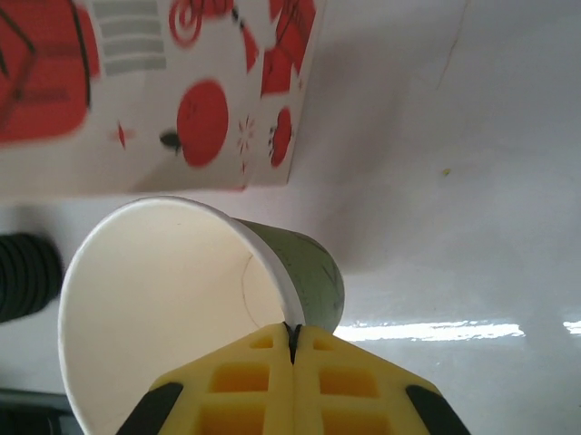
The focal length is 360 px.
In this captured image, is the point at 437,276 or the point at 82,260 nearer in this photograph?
the point at 82,260

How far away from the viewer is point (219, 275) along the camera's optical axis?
18.1cm

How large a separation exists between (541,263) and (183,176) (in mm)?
192

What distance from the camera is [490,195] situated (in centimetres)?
20.0

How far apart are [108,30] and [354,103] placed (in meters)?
0.156

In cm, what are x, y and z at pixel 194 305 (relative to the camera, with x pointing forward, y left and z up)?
(16.8, 4.4, -4.2)

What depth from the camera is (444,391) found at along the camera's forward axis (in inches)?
8.70

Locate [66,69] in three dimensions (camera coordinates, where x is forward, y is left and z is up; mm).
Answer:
(98, 61, 41)

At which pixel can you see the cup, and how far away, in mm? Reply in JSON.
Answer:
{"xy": [182, 299], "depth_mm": 162}

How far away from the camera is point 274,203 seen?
0.849 feet

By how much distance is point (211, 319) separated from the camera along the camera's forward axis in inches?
6.90

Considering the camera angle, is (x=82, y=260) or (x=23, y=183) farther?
(x=82, y=260)

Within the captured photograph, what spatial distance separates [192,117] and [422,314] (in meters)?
0.177

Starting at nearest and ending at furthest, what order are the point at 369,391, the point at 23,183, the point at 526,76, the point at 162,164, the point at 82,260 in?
the point at 369,391, the point at 23,183, the point at 82,260, the point at 162,164, the point at 526,76

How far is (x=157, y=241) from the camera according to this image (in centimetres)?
13.7

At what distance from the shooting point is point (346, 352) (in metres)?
0.075

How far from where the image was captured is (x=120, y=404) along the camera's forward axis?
12.7cm

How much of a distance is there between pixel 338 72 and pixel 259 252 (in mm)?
175
